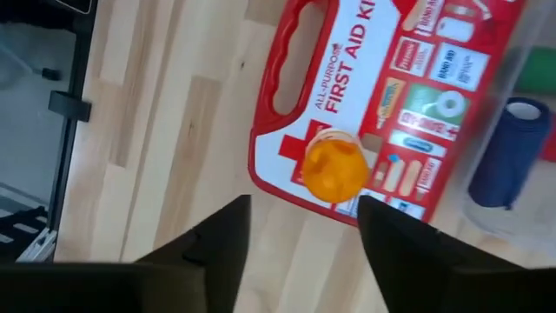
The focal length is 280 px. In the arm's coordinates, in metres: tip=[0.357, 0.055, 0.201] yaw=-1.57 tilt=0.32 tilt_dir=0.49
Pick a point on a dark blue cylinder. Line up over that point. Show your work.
Dark blue cylinder: at (508, 151)
Spot straight below the gripper: (317, 159)
Offset right in the picture ≈ 0.149 m
Offset up in the picture ≈ 0.015 m
Picture right, in the arm's axes = (cos(yaw), sin(yaw)) = (cos(-1.57), sin(-1.57)) = (0.001, -1.000)
Picture up, in the arm's axes = (-sin(yaw), cos(yaw)) = (1.000, 0.001)
Move = offset right × picture right + offset up × picture up = 0.149 × (0.001, -1.000) + 0.015 × (1.000, 0.001) = (0.015, -0.149) m
New position = tip + move = (0.357, 0.055) + (0.015, -0.149) = (0.372, -0.094) m
Distance to move = √(0.015² + (-0.149)²) = 0.150 m
Lined up before the move (within 0.02 m)? 0.150 ≥ 0.02, so no
